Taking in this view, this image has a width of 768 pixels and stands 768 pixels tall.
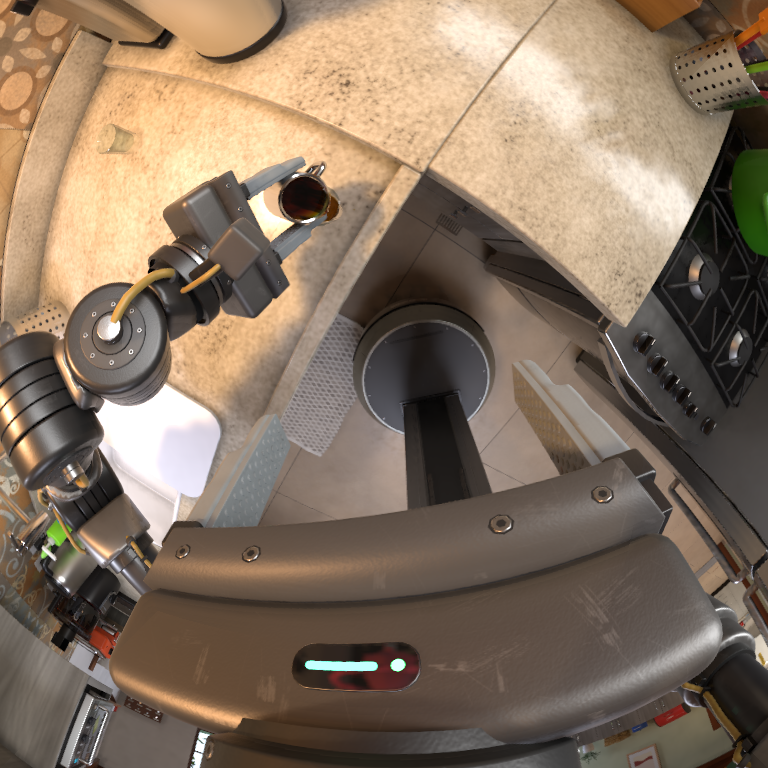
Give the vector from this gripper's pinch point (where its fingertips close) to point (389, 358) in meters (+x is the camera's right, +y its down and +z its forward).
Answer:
(0.015, -0.101, 1.027)

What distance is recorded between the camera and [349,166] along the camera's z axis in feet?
1.13

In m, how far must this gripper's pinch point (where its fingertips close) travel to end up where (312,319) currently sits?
0.30

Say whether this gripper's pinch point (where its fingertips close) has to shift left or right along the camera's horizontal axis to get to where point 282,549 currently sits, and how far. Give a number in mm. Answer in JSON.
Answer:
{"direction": "left", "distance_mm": 25}

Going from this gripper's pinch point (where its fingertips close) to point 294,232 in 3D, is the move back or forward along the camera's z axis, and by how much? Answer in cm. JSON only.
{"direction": "forward", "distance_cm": 12.0}

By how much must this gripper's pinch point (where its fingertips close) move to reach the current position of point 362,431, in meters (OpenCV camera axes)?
(-0.109, 0.219, 1.461)

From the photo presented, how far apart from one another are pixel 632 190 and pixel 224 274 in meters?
0.50

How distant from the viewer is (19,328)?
309mm

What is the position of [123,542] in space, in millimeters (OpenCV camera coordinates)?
(-294, 179, 268)

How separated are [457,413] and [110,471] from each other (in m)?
0.98

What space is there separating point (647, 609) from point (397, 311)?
1.17 metres

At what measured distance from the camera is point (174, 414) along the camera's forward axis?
0.49 meters

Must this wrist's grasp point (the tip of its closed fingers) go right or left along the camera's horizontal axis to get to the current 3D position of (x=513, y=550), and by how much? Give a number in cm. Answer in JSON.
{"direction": "right", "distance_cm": 1.7}

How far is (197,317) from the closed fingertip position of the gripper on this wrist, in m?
0.16

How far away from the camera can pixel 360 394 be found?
50.08 inches

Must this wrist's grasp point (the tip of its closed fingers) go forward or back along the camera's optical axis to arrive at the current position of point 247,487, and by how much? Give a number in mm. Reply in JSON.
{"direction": "back", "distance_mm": 38}

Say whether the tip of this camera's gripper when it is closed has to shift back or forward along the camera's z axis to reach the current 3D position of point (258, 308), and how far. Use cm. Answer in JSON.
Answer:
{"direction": "forward", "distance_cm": 9.5}

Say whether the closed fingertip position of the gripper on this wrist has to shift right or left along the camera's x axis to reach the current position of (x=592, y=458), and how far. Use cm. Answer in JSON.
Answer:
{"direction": "right", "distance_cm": 5.1}

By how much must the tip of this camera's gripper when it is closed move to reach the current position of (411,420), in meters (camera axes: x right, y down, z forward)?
(0.089, 0.113, 0.978)

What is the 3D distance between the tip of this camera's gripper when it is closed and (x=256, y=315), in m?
0.16
